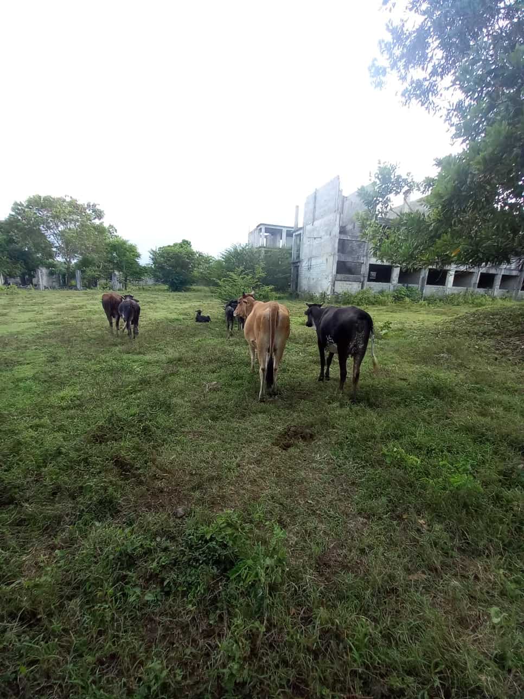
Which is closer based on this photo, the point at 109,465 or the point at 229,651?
the point at 229,651

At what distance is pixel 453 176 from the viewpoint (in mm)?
3713

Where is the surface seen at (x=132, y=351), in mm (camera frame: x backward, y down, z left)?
(-7129, 44, 2985)

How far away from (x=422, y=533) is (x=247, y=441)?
1.79m

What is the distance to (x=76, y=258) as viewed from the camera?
34.1 m

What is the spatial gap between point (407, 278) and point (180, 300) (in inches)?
703

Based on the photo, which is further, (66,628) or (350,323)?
(350,323)

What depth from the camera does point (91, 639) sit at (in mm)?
1537

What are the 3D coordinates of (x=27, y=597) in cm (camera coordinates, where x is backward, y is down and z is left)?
(-169, 135, 127)

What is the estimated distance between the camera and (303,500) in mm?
2500

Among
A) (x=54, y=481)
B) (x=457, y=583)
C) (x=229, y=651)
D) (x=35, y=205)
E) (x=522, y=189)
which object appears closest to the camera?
(x=229, y=651)

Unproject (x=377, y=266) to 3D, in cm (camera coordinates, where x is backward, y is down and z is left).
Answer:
(-2391, -637, -888)

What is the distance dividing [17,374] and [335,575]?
5913mm

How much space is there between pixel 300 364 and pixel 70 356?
4.89 m

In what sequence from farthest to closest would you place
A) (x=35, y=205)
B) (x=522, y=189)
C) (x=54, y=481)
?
(x=35, y=205), (x=522, y=189), (x=54, y=481)

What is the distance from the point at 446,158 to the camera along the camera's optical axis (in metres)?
3.80

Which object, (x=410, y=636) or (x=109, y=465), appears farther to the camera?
(x=109, y=465)

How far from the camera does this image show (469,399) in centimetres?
447

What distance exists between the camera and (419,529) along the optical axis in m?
2.23

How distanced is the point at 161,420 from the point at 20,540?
1.76m

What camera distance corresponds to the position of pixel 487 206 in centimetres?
399

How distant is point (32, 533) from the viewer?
2145mm

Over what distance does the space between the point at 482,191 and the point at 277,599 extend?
477 cm
